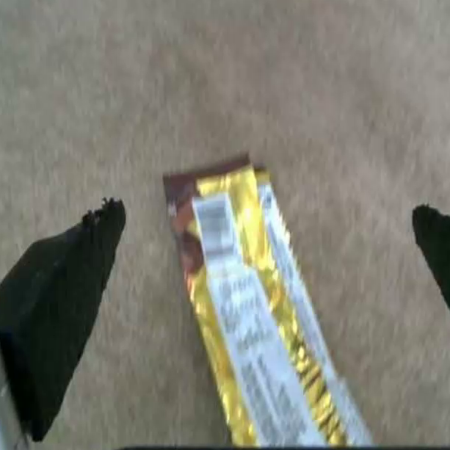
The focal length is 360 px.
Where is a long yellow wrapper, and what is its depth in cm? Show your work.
Pixel: (257, 310)
Opposite edges: (202, 336), (307, 295)
Size in the image = sqrt((307 - 202)^2 + (336 - 295)^2) = 113 px
True size: about 7.0 cm
Distance from the camera = focal length * true size / size in the image = 360 * 7.0 / 113 = 22.3 cm
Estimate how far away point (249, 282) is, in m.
0.22
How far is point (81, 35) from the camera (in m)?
0.29
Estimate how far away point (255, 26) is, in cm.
34.6
